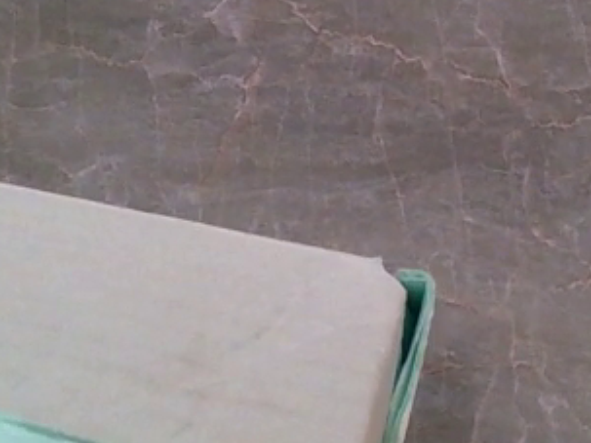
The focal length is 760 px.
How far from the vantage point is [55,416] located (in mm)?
89

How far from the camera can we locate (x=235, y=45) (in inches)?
8.83

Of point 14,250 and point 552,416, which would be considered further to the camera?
point 552,416

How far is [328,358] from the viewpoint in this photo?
0.304 feet

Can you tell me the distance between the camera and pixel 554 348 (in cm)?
19.2

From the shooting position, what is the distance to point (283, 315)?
0.097 meters

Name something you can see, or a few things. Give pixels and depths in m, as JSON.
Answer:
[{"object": "paper box", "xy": [61, 324], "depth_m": 0.097}]

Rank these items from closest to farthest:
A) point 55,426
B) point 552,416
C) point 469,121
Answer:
point 55,426 → point 552,416 → point 469,121

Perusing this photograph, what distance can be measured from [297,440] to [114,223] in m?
0.041

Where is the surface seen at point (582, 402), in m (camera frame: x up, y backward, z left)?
(-0.046, -0.188, -0.073)

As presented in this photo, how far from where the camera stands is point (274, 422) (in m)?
0.087

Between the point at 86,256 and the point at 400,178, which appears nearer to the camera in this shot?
the point at 86,256

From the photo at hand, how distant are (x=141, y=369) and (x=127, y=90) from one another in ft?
0.487

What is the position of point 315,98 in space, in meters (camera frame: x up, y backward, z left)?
(0.035, -0.217, -0.006)

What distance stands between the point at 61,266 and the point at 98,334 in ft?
0.042

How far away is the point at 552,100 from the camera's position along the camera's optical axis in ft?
0.676

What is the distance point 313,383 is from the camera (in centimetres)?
9.0

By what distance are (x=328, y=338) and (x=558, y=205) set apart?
0.126 m
